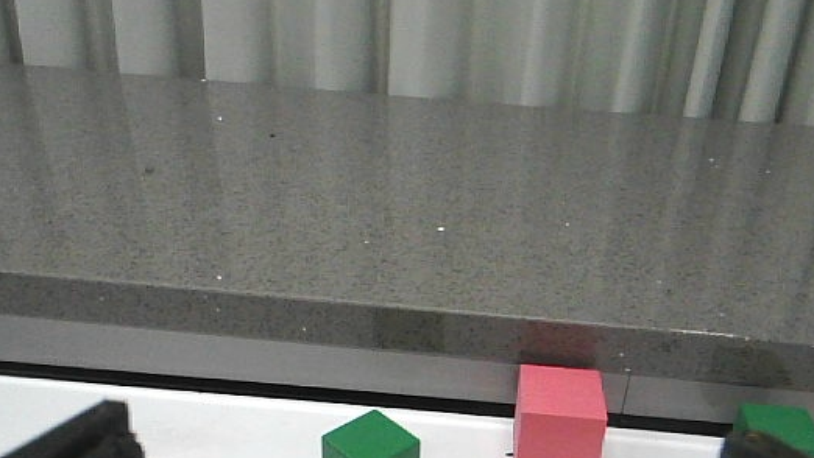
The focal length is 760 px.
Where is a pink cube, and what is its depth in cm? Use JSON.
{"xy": [562, 419], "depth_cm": 52.4}
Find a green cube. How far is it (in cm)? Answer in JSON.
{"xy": [371, 454], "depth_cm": 49.5}
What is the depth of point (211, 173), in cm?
80.5
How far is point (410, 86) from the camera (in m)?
1.14
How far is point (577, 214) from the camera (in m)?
0.76
